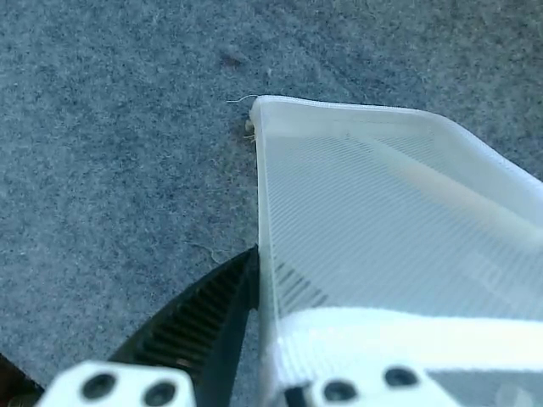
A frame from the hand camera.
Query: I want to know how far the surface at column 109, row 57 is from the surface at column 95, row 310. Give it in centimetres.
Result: 18.1
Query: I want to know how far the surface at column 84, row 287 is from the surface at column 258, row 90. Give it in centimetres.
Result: 18.7
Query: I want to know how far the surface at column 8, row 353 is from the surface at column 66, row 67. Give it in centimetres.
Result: 20.6
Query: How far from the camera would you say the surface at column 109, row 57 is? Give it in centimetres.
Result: 27.7
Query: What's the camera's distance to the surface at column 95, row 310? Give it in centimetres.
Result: 27.0
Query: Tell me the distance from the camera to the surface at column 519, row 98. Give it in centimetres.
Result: 27.9
